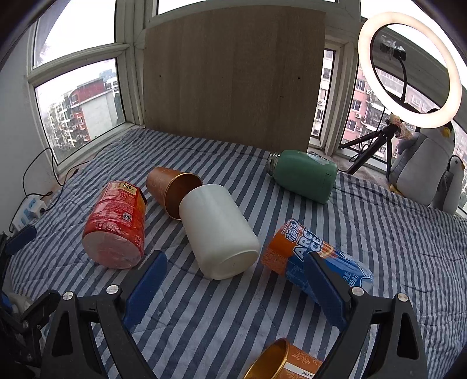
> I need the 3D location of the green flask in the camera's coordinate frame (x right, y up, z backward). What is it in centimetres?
[11.4, 4.4, -27.9]
